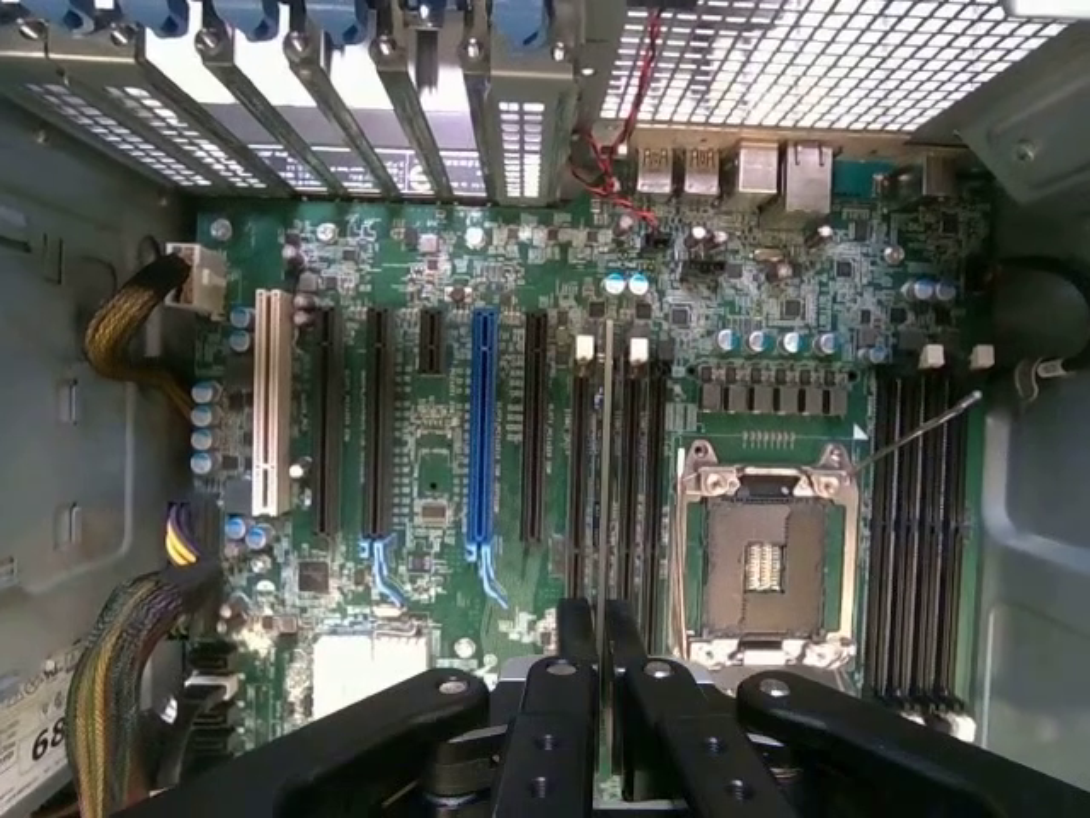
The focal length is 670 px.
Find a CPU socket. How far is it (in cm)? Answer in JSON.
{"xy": [767, 554], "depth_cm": 27.3}
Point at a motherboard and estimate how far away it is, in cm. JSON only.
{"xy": [443, 495], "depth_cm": 27.1}
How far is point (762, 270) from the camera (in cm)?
27.1
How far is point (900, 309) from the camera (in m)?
0.273
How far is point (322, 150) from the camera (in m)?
0.216
